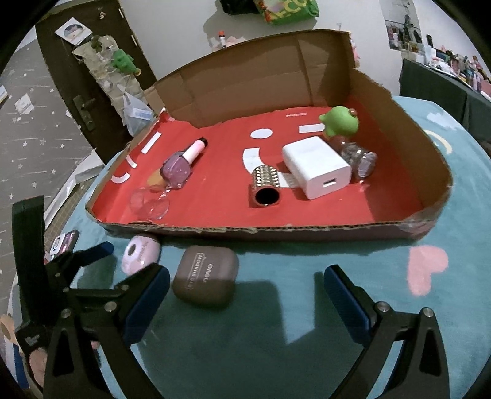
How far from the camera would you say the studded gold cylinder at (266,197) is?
16.9 cm.
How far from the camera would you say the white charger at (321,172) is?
14.0 cm.
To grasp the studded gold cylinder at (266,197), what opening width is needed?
2.5 cm.
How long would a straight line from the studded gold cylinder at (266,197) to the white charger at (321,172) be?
5.4 cm.
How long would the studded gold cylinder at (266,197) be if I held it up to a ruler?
3.8 cm.
